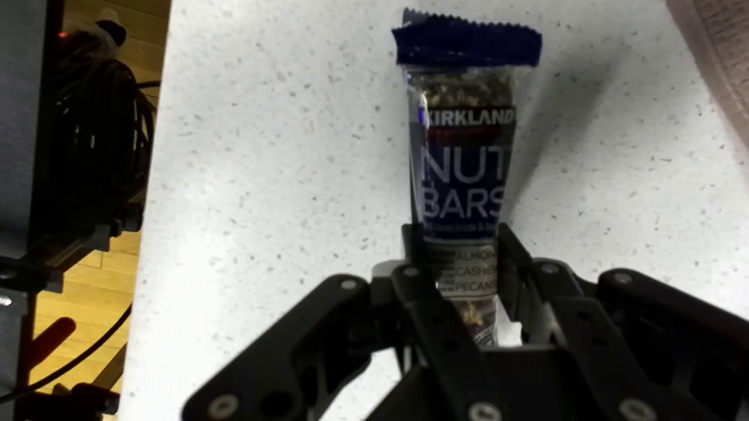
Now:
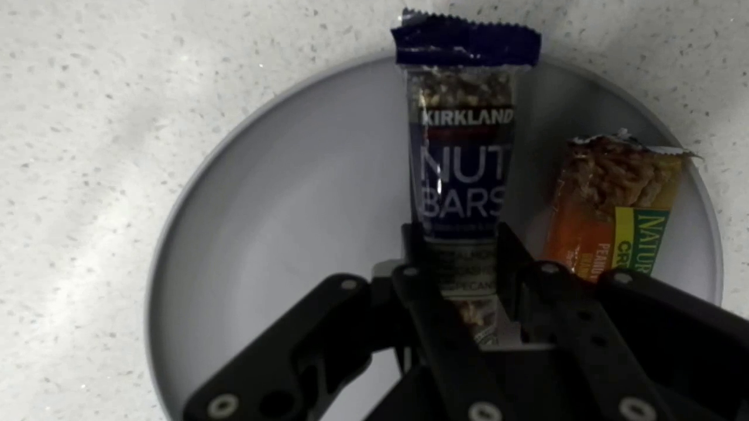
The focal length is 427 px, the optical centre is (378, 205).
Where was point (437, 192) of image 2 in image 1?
moved
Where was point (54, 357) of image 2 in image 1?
out of view
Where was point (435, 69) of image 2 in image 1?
moved
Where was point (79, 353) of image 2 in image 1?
out of view
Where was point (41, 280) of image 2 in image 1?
out of view
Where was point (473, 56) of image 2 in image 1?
moved
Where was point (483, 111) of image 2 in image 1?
moved
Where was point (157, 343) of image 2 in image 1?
out of view
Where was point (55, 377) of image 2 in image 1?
out of view
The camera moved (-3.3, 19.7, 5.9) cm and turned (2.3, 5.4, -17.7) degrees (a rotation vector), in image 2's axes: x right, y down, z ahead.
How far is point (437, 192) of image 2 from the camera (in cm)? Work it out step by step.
Same point in image 1: it moved, so can't triangulate
Estimated depth ≈ 14.2 cm
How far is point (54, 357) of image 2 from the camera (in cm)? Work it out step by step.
Same point in image 1: out of view, so can't triangulate
Estimated depth ≈ 20.4 cm
